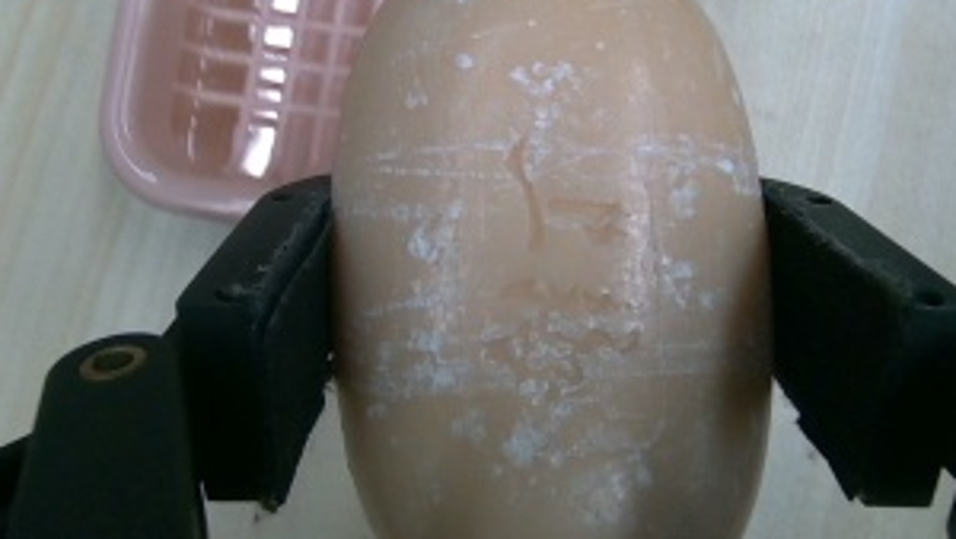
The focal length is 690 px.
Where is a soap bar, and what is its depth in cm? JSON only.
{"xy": [552, 349], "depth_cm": 7.2}
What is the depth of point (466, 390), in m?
0.072
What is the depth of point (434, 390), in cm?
7.3
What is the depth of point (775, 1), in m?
0.177
